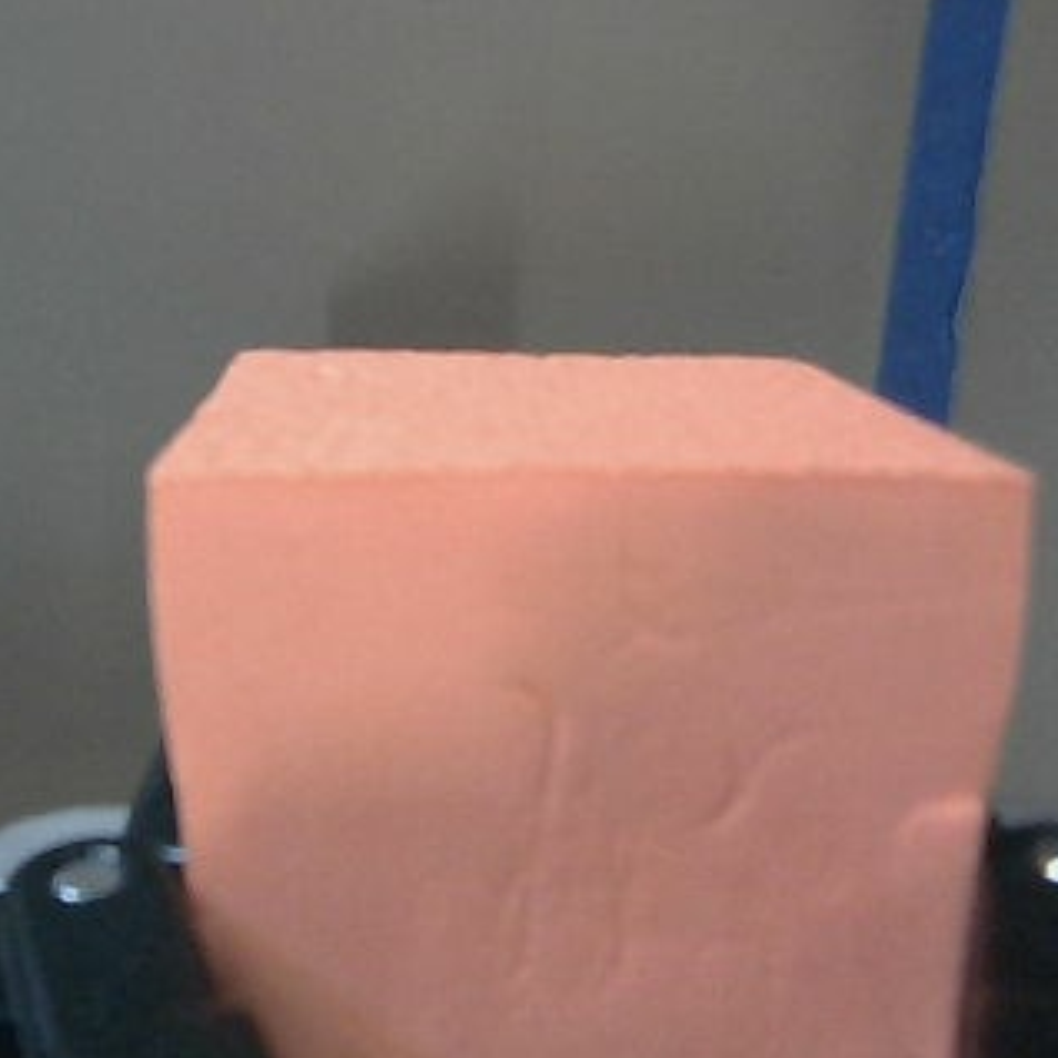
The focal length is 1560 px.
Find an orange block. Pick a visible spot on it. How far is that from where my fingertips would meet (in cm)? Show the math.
Where the fingertips would meet: pixel (531, 738), depth ≈ 15.9 cm
Orange block: pixel (587, 680), depth ≈ 11.0 cm
Forward = object depth - fingertip depth = 11.0 - 15.9 = -4.9 cm
Right of the fingertips ≈ 0.0 cm
Down from the fingertips ≈ -1.6 cm
Distance = √(forward² + right² + down²) = √((-4.9)² + 0.0² + (-1.6)²) = 5.2 cm
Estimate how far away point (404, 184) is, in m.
0.186
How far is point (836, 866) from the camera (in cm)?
11.2
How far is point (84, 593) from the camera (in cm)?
18.9
